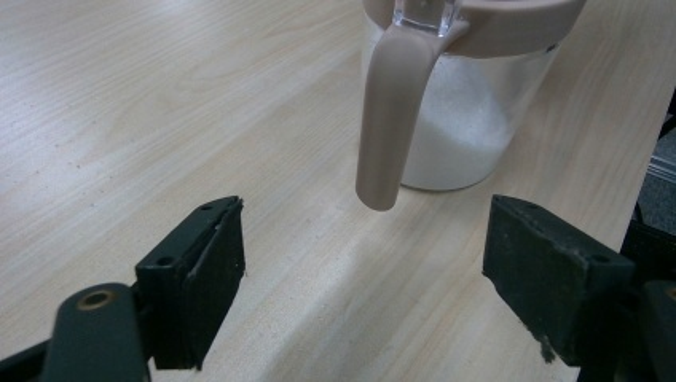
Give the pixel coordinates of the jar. column 458, row 120
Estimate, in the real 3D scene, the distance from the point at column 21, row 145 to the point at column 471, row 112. 24.2 cm.
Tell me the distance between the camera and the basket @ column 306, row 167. Not visible.
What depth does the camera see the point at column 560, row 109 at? 21.7 cm.
